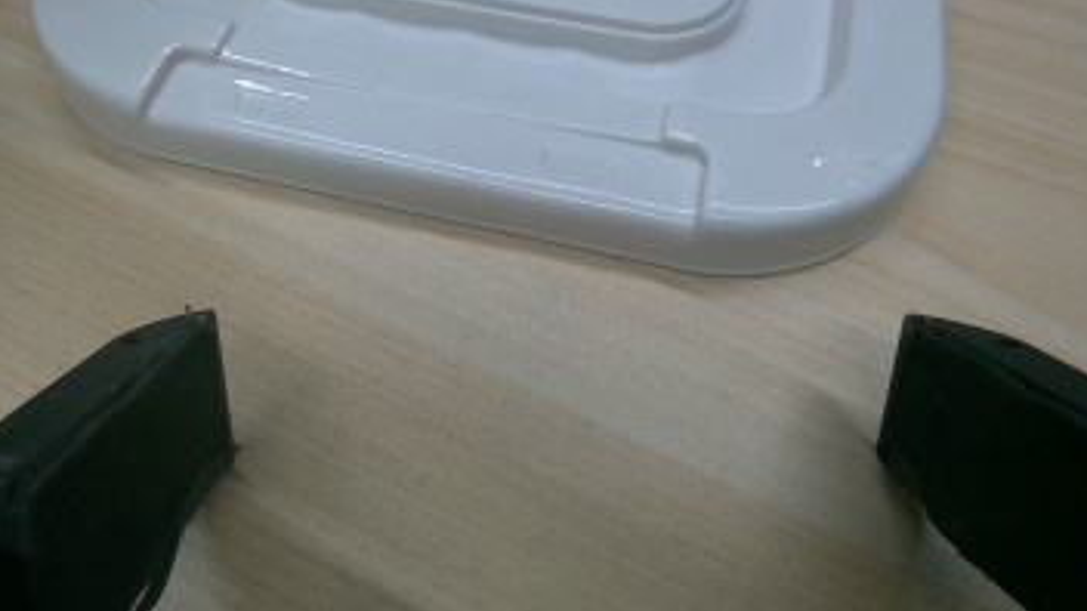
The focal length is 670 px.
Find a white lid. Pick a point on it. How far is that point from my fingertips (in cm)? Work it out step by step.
Where the fingertips would meet: at (546, 328), depth ≈ 11.2 cm
White lid: at (504, 91), depth ≈ 11.9 cm
Ahead = object depth − fingertip depth = 11.9 − 11.2 = 0.7 cm
Right of the fingertips ≈ -0.7 cm
Down from the fingertips ≈ -4.2 cm
Straight-line distance = √(ahead² + right² + down²) = √(0.7² + (-0.7)² + (-4.2)²) = 4.3 cm
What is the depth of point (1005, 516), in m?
0.068
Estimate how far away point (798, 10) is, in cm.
13.0
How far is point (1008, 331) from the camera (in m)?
0.105
